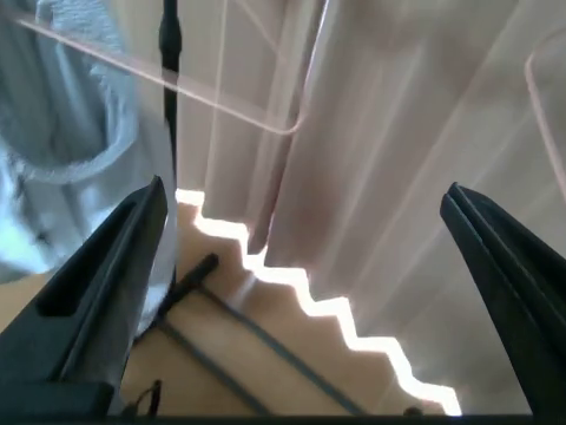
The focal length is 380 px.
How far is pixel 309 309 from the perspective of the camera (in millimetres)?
1073

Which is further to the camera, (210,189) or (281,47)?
(210,189)

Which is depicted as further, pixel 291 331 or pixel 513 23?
pixel 291 331

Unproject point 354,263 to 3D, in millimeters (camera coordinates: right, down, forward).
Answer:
(177, 128, 951)

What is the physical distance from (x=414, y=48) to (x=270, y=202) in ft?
1.70

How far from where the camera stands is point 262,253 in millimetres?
1143

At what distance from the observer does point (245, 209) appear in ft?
3.43

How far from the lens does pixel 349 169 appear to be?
29.84 inches

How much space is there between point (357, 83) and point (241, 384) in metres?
0.74

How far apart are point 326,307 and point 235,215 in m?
0.37

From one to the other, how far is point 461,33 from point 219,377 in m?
0.87

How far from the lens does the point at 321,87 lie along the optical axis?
0.67 metres

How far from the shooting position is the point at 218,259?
1.11 m

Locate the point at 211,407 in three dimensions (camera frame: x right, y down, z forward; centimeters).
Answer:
(-17.2, 46.8, 90.3)

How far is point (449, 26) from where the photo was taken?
1.657ft

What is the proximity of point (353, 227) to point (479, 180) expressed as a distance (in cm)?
29.6

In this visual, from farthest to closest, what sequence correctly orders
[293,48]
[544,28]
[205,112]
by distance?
[205,112], [293,48], [544,28]

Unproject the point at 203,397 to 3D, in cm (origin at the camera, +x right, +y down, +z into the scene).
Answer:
(-19.2, 44.5, 90.7)

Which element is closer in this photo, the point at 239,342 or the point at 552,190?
the point at 552,190

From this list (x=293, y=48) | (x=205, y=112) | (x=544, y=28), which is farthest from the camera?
(x=205, y=112)

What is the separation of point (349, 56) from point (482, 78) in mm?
199

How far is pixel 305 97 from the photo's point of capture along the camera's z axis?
2.277 feet

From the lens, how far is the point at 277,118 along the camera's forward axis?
30.32 inches
